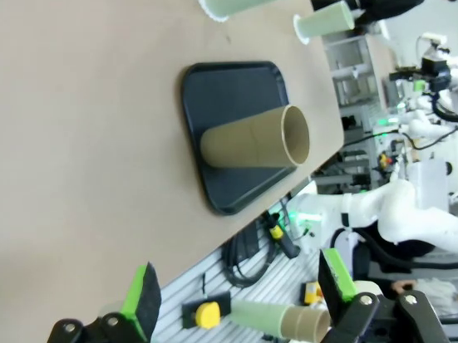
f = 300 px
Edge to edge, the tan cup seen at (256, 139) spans 0.07 m.
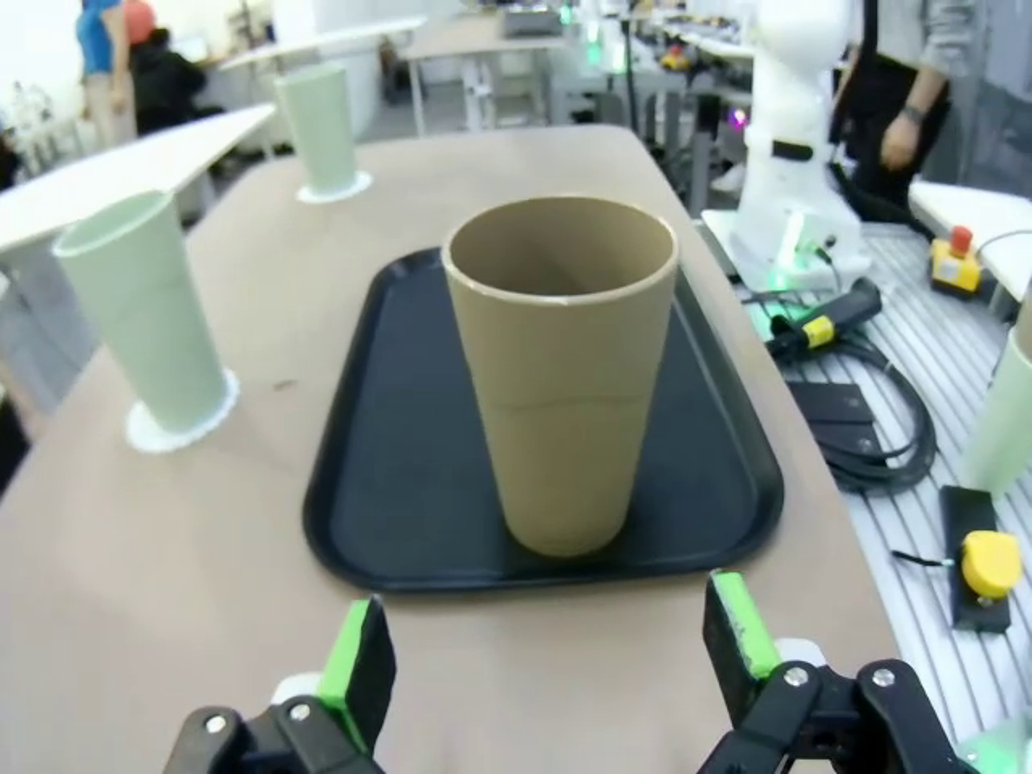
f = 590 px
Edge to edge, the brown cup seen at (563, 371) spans 0.07 m.
